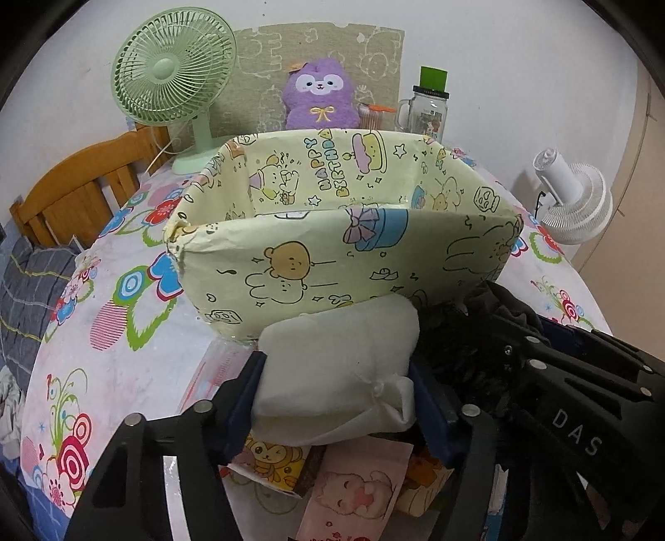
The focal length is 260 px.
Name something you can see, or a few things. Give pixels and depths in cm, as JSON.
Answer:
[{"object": "white soft pack", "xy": [332, 370], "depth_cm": 9.7}, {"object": "yellow cartoon-print box", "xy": [341, 266], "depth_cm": 11.9}]

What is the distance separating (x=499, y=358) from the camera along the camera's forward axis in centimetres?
9.6

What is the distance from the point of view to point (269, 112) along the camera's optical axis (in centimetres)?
46.6

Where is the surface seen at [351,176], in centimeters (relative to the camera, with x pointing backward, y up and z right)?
(-22.9, 11.1, 1.6)

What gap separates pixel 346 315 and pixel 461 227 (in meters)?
0.070

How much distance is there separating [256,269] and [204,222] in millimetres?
54

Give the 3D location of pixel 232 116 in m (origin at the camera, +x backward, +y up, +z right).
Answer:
(-0.455, 0.403, -0.238)

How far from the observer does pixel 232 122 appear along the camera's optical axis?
46.9 cm

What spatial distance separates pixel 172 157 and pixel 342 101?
41.7 cm

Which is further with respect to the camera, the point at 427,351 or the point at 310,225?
the point at 427,351

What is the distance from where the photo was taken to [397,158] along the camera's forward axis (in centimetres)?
22.0

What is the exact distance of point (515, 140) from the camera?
0.513 metres

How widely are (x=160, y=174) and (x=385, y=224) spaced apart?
0.526 meters

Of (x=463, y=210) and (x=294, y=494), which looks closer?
(x=294, y=494)

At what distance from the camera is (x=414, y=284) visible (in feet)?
0.455

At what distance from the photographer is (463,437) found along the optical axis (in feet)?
0.207

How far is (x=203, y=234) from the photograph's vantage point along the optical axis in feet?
0.311

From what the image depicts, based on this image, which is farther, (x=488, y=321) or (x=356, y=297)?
(x=356, y=297)
